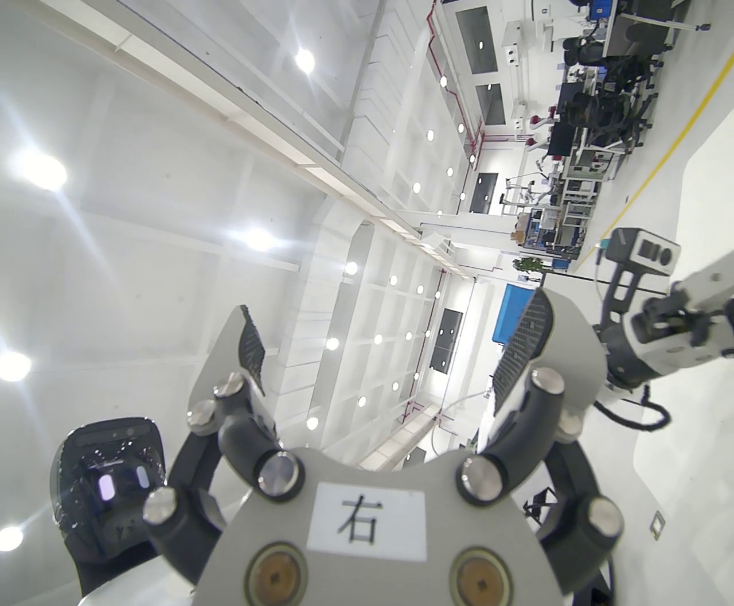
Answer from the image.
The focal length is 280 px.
Depth to the spot at (347, 18), please.
=> 4.03 metres
Tell me if the spot at (413, 261) is beyond 4 metres from the camera. (Y/N)
=> Y
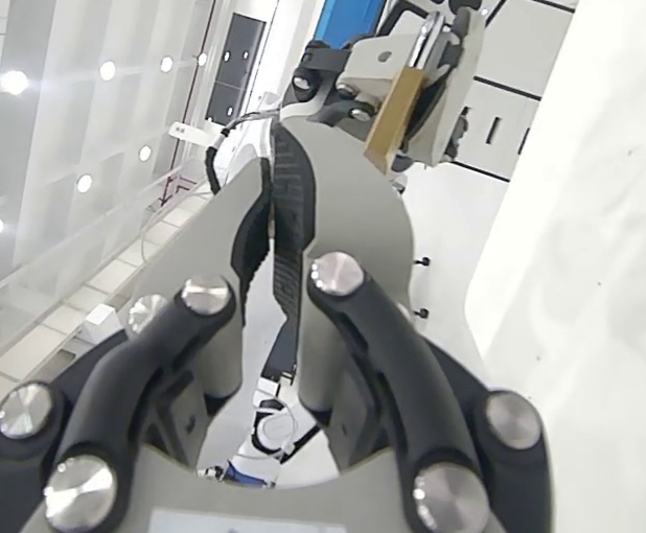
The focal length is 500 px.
Depth to the spot at (487, 363), please.
=> 0.54 metres
Tell me if the spot at (15, 339) is beyond 12 metres from the camera. (Y/N)
=> N
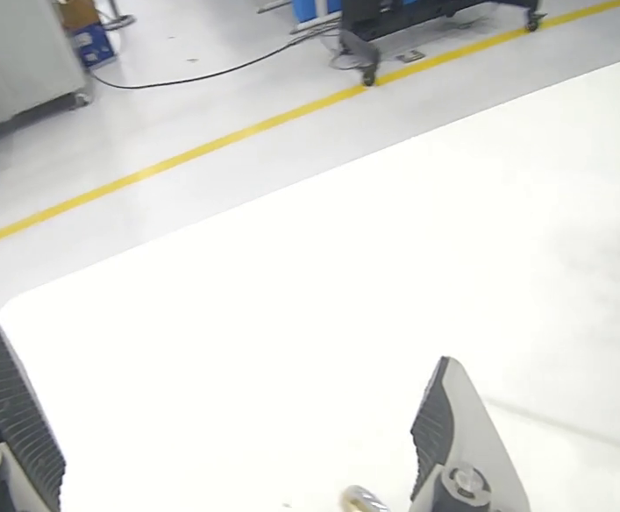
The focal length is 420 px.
Depth to the spot at (342, 101), please.
=> 2.18 metres
Tell me if the spot at (281, 178) is beyond 3 metres from the camera. (Y/N)
=> N
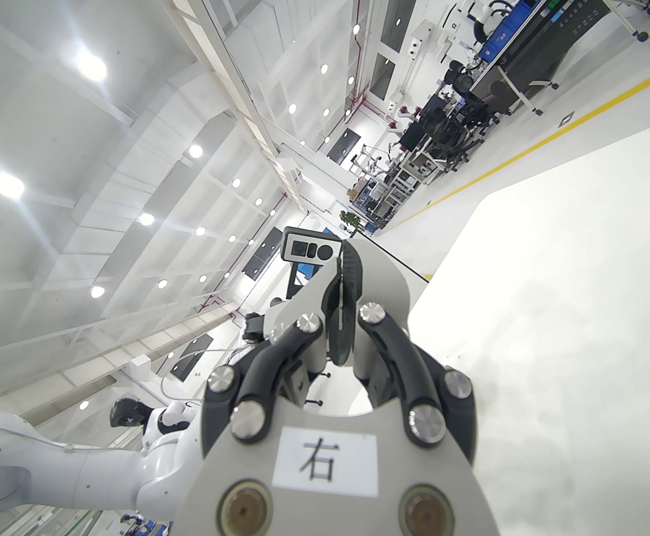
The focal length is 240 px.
Depth to the spot at (163, 110), please.
=> 2.94 metres
Tell me if the spot at (70, 243) is beyond 6.5 metres from the camera. (Y/N)
=> N
